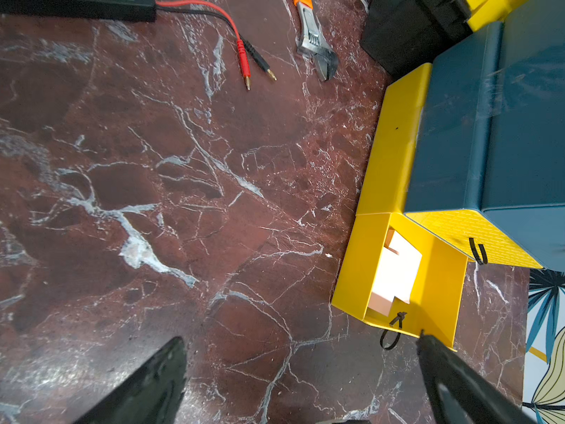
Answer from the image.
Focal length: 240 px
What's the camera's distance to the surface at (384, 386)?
Around 0.333 m.
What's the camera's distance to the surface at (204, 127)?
Around 0.242 m.
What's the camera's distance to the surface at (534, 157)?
Around 0.163 m.
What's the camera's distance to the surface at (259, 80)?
Around 0.271 m.
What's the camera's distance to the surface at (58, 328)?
Around 0.189 m.
